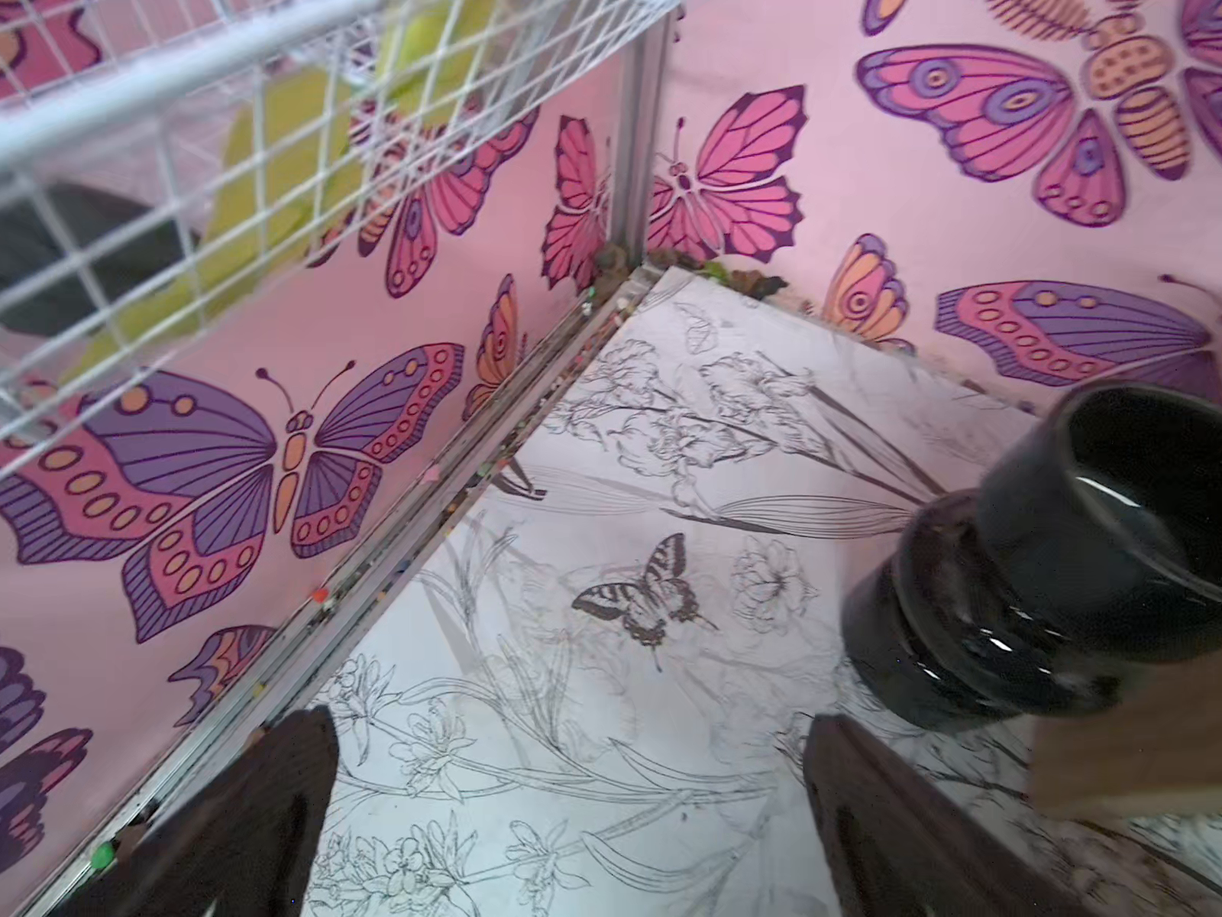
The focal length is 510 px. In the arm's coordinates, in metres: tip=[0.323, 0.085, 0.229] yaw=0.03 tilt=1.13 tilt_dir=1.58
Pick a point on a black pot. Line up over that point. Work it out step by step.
Black pot: at (1099, 556)
Where the gripper would land: (558, 829)
Error right in the picture ≈ 0.178 m
Error up in the picture ≈ 0.059 m
Picture right, in the arm's axes = (cos(yaw), sin(yaw)) = (cos(0.03), sin(0.03)) = (1.000, 0.030)
Picture up, in the arm's axes = (-sin(yaw), cos(yaw)) = (-0.030, 1.000)
Move = error right · picture right + error up · picture up = 0.178 · (1.000, 0.030) + 0.059 · (-0.030, 1.000) = (0.176, 0.064) m
Goal = tip + move = (0.323, 0.085) + (0.176, 0.064) = (0.499, 0.149) m
Length of the move = √(0.176² + 0.064²) = 0.187 m
Lined up to begin with (within 0.02 m)? 0.187 ≥ 0.02, so no
